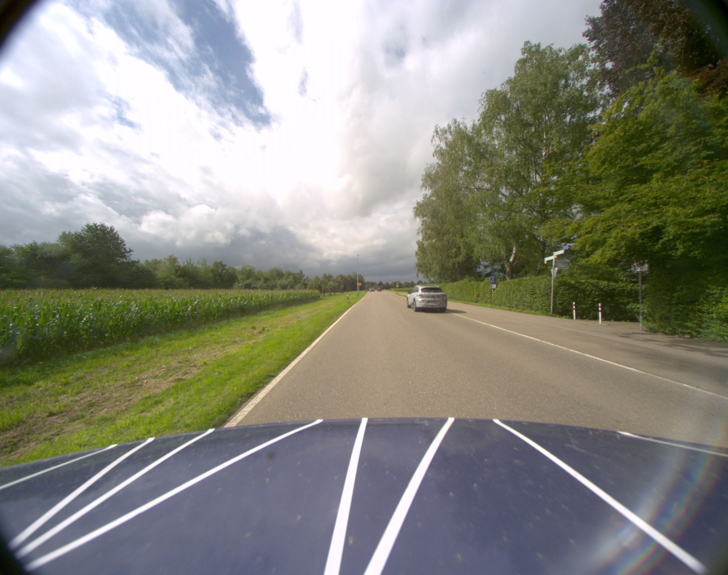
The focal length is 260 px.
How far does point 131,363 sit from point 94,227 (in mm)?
56638

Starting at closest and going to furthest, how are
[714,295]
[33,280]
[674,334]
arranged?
[714,295] → [674,334] → [33,280]

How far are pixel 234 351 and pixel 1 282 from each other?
52592 millimetres

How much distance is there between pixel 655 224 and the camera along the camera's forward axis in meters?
7.91

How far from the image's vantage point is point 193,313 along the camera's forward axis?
44.7 feet

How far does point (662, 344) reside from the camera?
773 centimetres

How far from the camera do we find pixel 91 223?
44.0 meters

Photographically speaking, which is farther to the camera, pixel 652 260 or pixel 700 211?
pixel 652 260

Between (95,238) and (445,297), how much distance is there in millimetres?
60339

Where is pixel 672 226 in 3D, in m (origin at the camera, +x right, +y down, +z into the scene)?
(8.33, -1.71, 6.93)

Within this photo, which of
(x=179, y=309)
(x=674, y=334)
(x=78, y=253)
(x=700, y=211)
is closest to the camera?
(x=700, y=211)

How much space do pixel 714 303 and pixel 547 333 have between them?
4285 millimetres

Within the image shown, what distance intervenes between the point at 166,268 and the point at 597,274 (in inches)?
2997

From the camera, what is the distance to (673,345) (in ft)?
24.9

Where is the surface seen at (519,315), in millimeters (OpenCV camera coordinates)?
(9449, 1550, 15705)

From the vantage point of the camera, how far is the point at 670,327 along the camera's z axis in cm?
847

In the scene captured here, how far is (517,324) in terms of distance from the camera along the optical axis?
11284 mm

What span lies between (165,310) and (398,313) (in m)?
11.5

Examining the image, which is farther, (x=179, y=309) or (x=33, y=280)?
(x=33, y=280)

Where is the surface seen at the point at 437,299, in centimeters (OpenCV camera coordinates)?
(371, 45, 1311)

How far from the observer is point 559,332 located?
9331mm

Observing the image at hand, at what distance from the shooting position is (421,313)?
1370 cm

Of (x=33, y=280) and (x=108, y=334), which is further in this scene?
(x=33, y=280)
